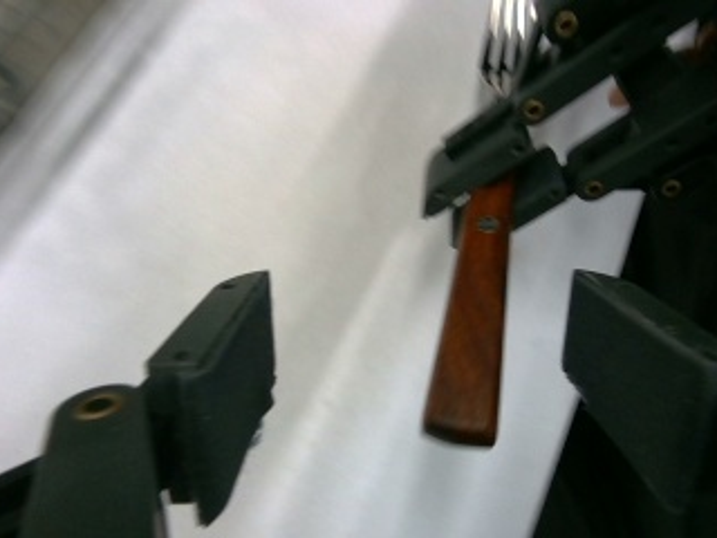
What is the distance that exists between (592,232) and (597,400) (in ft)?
0.449

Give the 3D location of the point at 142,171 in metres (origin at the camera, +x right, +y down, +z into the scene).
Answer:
(-0.086, -0.039, 0.196)

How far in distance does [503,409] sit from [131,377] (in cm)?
13.8

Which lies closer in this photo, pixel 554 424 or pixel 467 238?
pixel 467 238

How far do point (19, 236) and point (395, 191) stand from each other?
0.475 ft

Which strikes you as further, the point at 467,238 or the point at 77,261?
the point at 77,261

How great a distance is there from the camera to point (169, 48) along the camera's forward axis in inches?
8.32

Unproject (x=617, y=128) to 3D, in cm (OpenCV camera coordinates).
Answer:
(7.8, -4.2, 14.2)

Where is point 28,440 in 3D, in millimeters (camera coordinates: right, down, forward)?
(-112, 58, 169)

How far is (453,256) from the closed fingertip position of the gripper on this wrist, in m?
0.090

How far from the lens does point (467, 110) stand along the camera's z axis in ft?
0.712

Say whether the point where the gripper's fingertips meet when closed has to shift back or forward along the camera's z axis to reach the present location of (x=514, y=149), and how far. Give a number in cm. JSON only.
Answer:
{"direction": "forward", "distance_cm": 3.0}

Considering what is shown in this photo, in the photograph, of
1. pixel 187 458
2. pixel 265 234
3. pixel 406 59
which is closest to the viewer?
pixel 187 458

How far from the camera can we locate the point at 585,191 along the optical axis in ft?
0.483

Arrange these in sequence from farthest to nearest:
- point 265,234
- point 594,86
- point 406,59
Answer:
point 406,59 > point 265,234 > point 594,86

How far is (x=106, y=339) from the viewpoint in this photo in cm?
18.0

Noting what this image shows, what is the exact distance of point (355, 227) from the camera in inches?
7.81

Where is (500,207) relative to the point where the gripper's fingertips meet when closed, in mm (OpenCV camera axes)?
(29, -26, 35)

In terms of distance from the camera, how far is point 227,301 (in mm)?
88

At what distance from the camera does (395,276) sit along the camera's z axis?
0.194m

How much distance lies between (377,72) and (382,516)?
0.182 m

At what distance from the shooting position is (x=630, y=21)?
115 mm

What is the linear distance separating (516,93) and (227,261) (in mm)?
119

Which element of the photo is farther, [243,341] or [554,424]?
[554,424]

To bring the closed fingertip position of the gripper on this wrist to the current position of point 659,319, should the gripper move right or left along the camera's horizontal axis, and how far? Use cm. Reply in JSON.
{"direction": "right", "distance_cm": 3.4}

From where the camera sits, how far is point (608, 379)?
0.086 m
